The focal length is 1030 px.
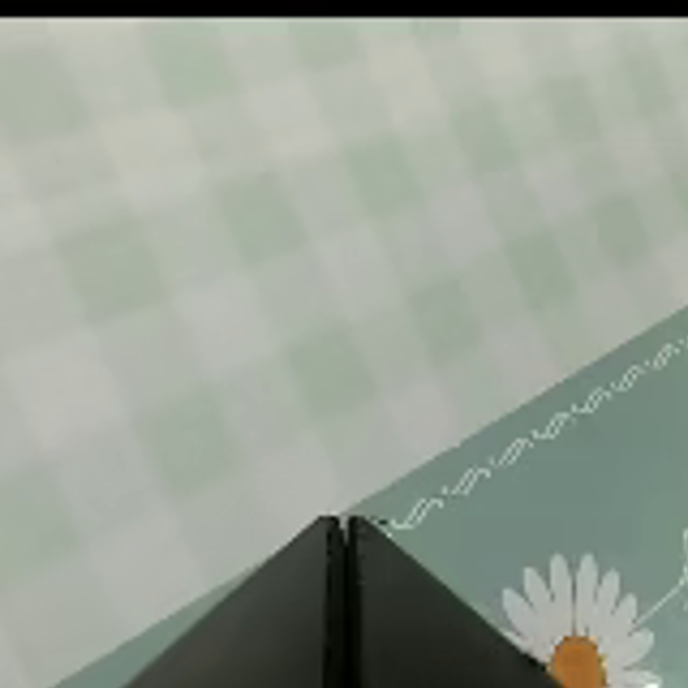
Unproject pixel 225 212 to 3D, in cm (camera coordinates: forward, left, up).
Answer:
(45.7, 5.2, 5.7)

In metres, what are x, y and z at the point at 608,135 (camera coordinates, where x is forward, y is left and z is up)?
(0.607, -0.154, 0.122)

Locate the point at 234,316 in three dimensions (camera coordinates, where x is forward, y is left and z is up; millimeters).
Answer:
(447, 47, 12)

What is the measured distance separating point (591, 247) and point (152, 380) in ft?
0.90

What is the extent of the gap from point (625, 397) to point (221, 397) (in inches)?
9.56

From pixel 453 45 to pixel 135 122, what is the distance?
0.20 meters

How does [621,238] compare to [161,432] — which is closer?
[161,432]

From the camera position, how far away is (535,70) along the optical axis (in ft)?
1.92

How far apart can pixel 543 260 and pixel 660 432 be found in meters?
0.12

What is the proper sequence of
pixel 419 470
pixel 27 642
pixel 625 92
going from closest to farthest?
pixel 27 642
pixel 419 470
pixel 625 92

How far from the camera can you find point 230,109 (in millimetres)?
471

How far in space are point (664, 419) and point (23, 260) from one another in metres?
0.36

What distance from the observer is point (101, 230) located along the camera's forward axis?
1.393 ft

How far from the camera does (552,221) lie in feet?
1.85

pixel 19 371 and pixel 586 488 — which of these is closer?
pixel 19 371

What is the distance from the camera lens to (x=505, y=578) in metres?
0.49

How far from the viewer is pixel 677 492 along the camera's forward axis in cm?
56.8

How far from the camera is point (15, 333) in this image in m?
0.40

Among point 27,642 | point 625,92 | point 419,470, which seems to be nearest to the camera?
point 27,642

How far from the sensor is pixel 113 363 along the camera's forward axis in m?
0.41

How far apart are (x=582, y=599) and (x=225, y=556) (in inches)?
7.77

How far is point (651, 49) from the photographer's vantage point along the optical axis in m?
0.65

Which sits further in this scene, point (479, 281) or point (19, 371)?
point (479, 281)
